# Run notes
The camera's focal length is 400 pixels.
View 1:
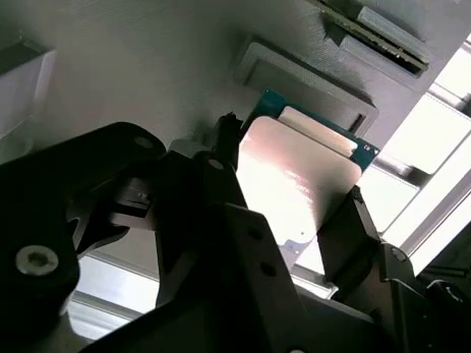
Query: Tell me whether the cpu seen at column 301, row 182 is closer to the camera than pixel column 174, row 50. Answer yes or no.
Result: Yes.
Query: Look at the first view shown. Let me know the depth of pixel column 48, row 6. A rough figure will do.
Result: 0.16 m.
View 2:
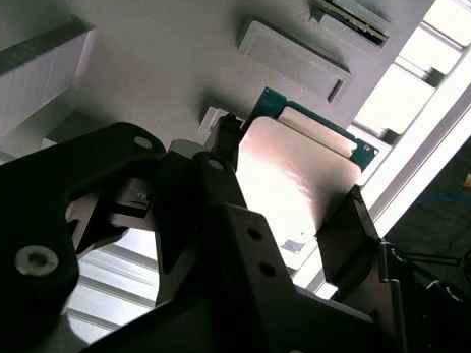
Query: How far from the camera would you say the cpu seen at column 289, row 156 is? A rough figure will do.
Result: 0.14 m.
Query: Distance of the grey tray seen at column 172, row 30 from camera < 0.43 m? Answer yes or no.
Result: Yes.
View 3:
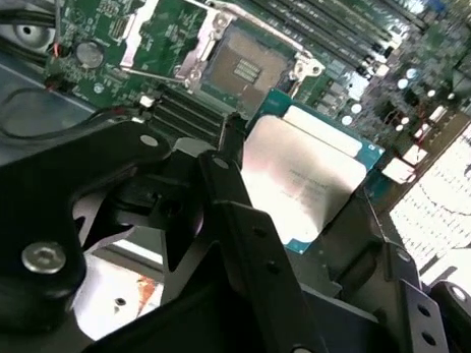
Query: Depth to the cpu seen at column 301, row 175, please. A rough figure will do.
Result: 0.14 m.
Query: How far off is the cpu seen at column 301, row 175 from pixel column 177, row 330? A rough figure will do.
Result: 0.09 m.
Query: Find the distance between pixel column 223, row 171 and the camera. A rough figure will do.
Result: 0.11 m.
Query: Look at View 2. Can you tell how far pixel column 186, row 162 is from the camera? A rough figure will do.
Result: 0.12 m.
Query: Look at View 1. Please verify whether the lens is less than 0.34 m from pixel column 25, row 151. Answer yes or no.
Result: Yes.
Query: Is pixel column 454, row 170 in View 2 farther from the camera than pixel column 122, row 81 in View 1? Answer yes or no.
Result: Yes.
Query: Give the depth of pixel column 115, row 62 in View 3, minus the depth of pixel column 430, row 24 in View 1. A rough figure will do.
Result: 0.18 m.
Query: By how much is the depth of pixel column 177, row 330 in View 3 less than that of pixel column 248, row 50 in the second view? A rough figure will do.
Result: 0.13 m.
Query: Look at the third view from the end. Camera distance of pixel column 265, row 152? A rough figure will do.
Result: 0.14 m.
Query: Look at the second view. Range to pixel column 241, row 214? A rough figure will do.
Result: 0.09 m.
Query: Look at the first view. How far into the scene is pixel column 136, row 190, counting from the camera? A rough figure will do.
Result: 0.11 m.
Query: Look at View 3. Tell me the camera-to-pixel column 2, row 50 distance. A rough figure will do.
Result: 0.34 m.
